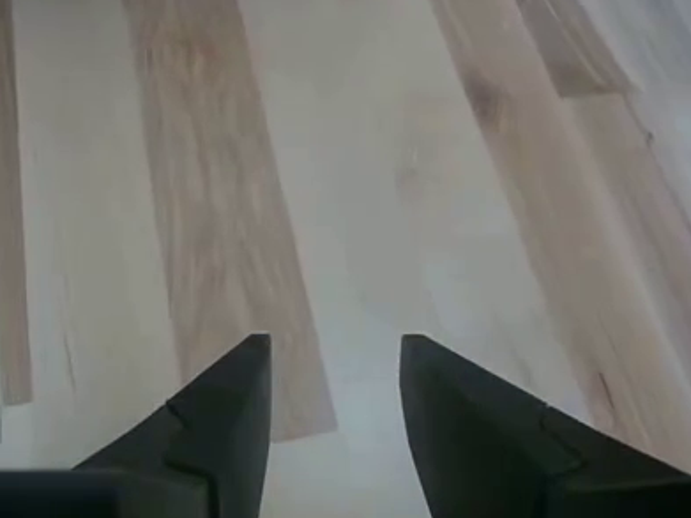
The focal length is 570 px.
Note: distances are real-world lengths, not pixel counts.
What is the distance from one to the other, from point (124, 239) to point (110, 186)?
0.070ft

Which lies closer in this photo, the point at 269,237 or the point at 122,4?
the point at 269,237

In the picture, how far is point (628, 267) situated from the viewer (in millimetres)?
234

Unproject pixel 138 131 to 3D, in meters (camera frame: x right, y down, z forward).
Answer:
(-0.076, -0.047, 0.204)

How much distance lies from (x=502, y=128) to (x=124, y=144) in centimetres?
15.2

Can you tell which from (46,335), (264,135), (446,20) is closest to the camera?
(46,335)

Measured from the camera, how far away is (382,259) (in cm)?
20.9

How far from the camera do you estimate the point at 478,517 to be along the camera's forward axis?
0.08 meters

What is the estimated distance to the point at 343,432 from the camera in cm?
18.2

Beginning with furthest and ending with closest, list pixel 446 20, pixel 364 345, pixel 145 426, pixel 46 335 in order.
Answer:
pixel 446 20, pixel 364 345, pixel 46 335, pixel 145 426

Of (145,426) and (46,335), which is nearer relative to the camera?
(145,426)

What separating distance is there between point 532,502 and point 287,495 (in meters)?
0.12

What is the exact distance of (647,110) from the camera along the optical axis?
0.27 meters

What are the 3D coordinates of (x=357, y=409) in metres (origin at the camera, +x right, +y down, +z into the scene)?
(0.003, 0.048, 0.186)

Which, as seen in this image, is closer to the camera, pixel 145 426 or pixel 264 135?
pixel 145 426

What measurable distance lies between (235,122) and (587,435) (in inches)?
6.97

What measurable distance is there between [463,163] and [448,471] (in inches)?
6.56

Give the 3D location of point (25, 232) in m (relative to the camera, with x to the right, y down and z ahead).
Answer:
(-0.106, -0.009, 0.180)

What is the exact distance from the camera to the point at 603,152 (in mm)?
254

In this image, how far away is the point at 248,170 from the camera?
20.9 cm

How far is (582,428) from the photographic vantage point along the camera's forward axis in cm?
7.3

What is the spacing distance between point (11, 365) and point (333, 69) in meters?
0.16

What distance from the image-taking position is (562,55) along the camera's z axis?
0.890ft
